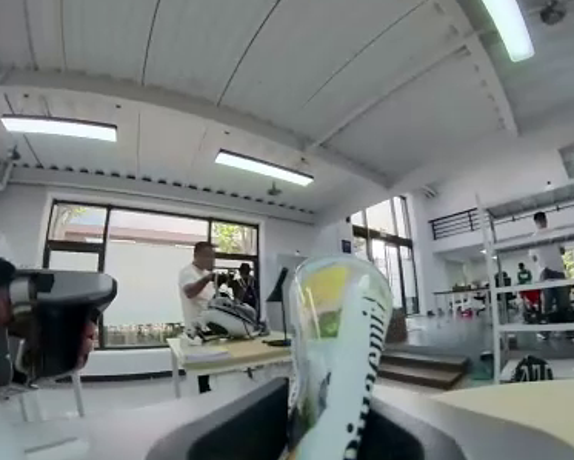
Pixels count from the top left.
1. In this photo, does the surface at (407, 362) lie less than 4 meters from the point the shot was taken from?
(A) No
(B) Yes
B
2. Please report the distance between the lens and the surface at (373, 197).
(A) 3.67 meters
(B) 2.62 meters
A
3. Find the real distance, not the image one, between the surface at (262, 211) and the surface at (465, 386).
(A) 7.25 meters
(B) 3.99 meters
B
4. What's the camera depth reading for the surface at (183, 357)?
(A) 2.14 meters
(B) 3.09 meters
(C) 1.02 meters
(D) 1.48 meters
C
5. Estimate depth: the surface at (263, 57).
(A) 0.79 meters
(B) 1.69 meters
B
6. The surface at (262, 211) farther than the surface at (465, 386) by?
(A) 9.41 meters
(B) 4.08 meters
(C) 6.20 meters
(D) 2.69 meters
D
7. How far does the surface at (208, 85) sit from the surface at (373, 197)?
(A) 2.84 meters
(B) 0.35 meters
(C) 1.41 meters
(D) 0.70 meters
A
